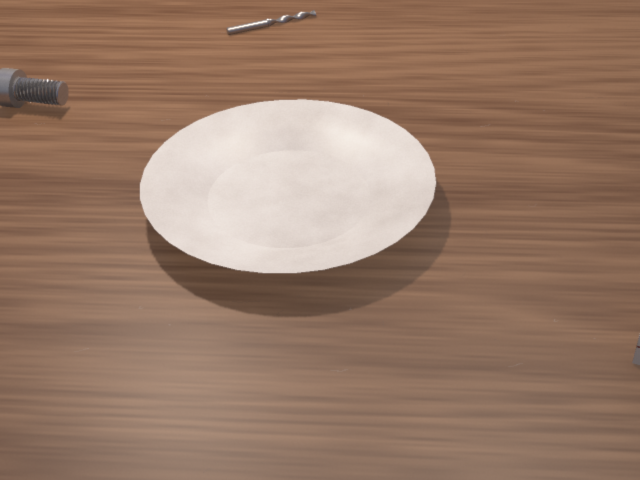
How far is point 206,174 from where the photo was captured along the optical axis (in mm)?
536

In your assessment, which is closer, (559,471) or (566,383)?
(559,471)

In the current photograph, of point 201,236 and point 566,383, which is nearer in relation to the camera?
point 566,383

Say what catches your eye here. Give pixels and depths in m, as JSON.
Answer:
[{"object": "plate", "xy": [287, 186], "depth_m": 0.530}, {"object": "bolt", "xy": [30, 89], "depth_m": 0.596}]

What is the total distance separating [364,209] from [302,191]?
3.8 centimetres

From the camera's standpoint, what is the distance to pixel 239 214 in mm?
511

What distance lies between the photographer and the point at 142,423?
0.41 metres

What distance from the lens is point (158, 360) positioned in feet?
1.42

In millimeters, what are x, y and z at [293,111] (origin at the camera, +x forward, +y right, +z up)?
(571, -16, 78)

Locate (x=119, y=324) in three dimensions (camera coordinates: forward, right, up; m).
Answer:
(0.453, -0.097, -0.041)

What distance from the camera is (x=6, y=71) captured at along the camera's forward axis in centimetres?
59.7

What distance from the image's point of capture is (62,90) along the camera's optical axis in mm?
597

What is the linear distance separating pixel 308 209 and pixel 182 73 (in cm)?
18.3

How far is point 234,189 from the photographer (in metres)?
0.53

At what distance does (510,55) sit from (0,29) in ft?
1.23

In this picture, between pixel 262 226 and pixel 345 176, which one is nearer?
pixel 262 226

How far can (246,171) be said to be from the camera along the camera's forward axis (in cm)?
54.2

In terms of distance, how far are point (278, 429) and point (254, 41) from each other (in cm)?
35.4
